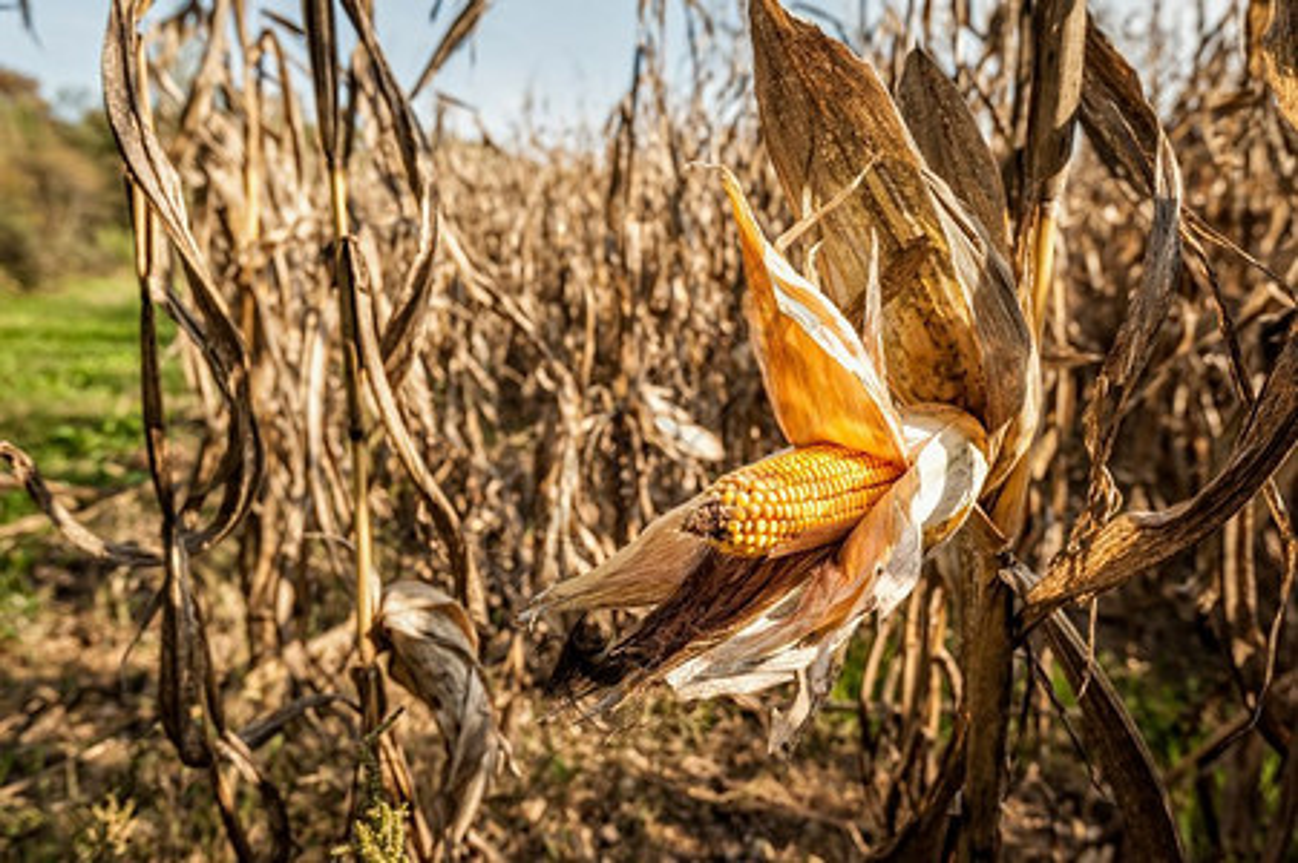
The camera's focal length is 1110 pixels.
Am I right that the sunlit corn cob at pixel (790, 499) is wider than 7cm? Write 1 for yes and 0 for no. 0
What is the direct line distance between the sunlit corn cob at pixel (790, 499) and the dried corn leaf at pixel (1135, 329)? Approximately 20.7cm
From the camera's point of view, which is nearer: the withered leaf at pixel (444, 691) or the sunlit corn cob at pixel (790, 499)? The sunlit corn cob
